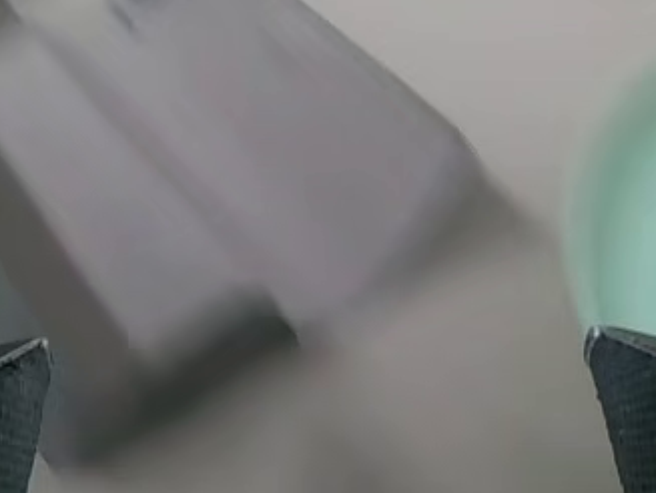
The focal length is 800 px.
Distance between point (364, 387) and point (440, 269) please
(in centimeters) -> approx. 3.7 centimeters
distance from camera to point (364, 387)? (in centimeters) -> approx. 17.6 centimeters
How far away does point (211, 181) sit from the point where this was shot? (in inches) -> approx. 8.4 inches
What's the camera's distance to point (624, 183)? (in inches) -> approx. 8.0 inches
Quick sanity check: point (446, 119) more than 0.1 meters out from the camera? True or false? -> true
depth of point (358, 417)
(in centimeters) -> approx. 17.1 centimeters
